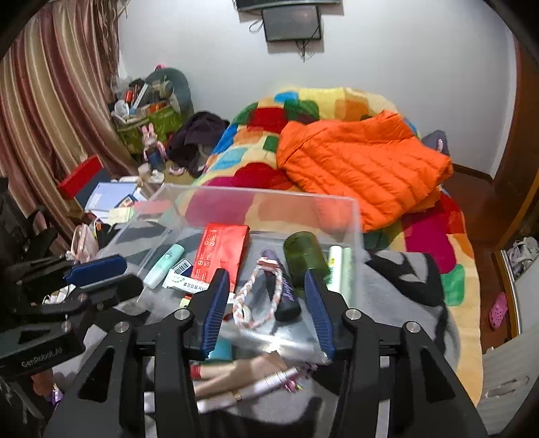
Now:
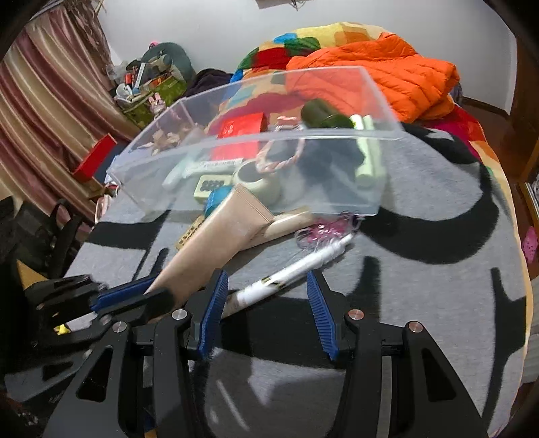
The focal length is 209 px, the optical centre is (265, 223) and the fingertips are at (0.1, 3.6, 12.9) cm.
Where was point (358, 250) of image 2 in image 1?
[306, 391]
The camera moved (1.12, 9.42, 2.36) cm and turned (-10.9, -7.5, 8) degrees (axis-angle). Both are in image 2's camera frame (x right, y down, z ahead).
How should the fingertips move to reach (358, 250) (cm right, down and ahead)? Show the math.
Same point in image 1: (306, 391)
Lens distortion: too large to triangulate
Depth ≈ 13.0 cm
Right of the camera ≈ 6.3 cm
Down from the camera ≈ 1.8 cm
Offset = (right, down, depth) - fingertips = (6.3, 1.8, 13.0) - (0.1, 3.6, 12.9) = (6.2, -1.8, 0.1) cm
Between the fingers? no
